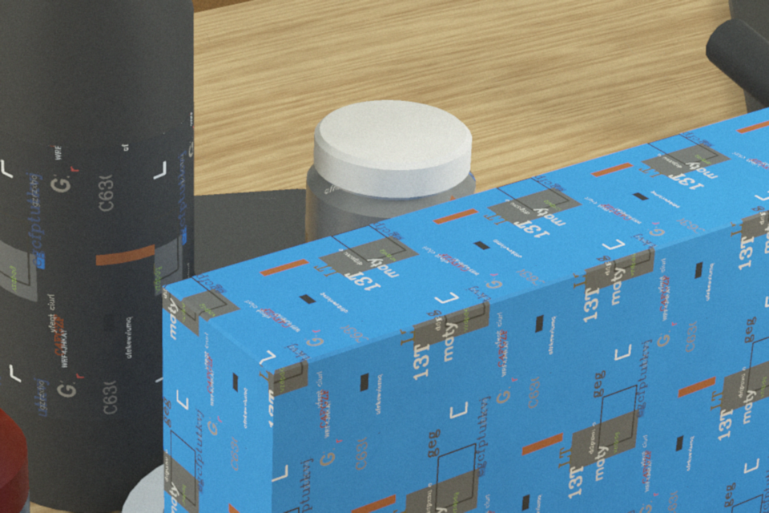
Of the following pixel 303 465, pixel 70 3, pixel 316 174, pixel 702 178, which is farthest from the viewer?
pixel 316 174

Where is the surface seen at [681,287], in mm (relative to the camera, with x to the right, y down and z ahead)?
(86, 9, 697)

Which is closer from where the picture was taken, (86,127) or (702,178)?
(702,178)

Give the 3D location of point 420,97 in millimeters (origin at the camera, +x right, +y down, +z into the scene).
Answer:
(19, -82, 1237)

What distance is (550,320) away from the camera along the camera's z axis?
26.34 inches

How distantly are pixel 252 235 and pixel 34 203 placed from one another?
0.822 ft

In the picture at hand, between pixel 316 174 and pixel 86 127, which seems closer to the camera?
pixel 86 127

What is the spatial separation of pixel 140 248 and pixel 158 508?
93 millimetres

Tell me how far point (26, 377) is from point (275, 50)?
0.447m

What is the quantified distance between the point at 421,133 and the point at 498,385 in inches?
8.81

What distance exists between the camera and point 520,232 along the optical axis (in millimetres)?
689

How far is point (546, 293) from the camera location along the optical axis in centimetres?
66.4

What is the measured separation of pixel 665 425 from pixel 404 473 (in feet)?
0.325

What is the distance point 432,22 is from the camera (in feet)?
4.354

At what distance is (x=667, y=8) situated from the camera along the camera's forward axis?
4.457 feet

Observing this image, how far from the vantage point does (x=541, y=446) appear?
68.9 cm

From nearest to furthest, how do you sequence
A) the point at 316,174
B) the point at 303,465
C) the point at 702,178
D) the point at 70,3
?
the point at 303,465, the point at 702,178, the point at 70,3, the point at 316,174

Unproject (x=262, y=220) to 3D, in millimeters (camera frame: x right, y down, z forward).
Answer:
(-55, -16, 1090)

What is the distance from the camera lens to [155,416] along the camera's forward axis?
0.884 m

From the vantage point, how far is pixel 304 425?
2.063ft

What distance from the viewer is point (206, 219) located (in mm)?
1089

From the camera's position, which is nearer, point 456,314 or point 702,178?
point 456,314

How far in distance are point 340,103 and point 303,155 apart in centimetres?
6.6
